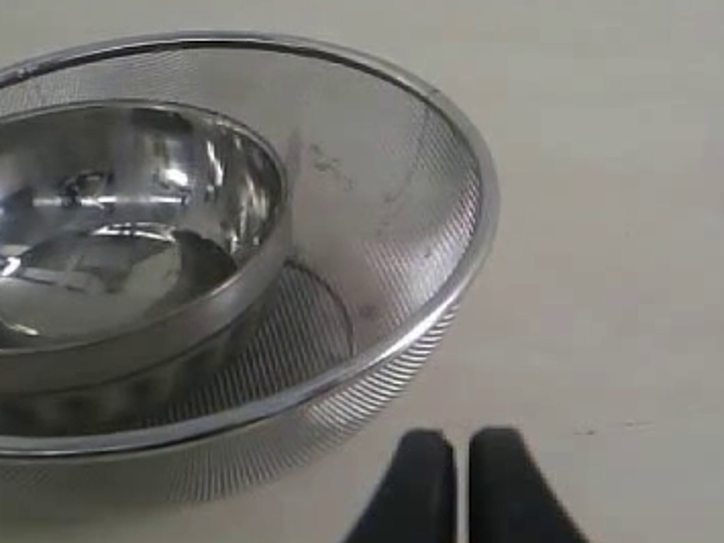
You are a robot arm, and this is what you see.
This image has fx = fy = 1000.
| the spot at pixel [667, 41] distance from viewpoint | 50.3 centimeters. |
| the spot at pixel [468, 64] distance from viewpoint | 49.1 centimeters. |
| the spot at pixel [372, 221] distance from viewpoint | 35.8 centimeters. |
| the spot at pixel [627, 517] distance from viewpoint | 27.3 centimeters. |
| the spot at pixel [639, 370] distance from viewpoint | 31.7 centimeters. |
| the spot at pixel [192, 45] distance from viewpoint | 38.5 centimeters. |
